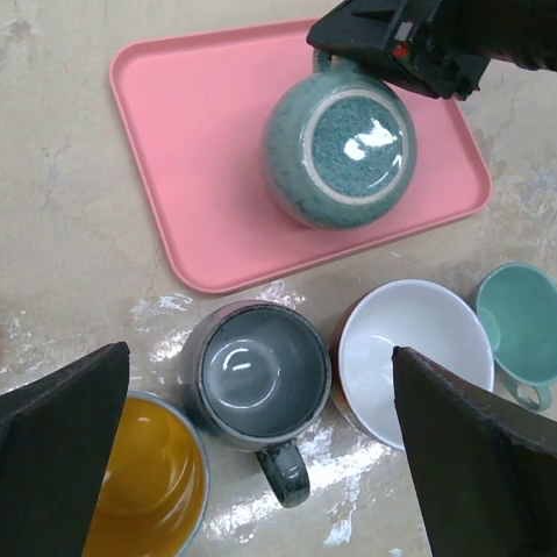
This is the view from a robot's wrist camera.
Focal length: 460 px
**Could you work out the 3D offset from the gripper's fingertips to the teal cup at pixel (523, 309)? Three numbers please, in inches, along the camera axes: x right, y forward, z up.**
[8.3, 9.1, 0.0]

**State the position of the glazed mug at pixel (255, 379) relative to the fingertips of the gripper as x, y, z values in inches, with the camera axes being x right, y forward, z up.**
[-0.5, 7.3, -1.9]

